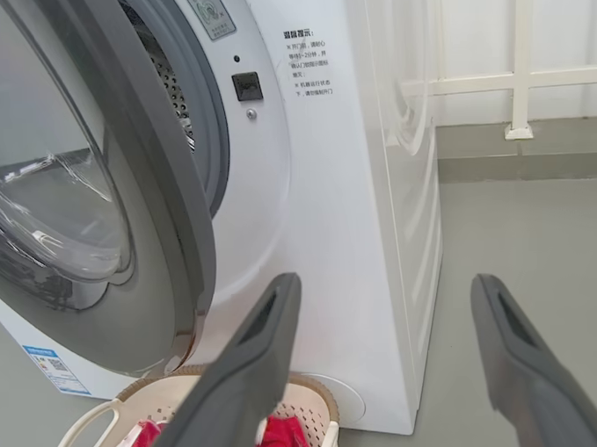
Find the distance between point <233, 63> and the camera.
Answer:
approximately 35.6 centimeters
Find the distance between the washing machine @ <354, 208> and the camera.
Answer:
approximately 36.6 centimeters
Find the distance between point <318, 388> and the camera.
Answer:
approximately 47.6 centimeters
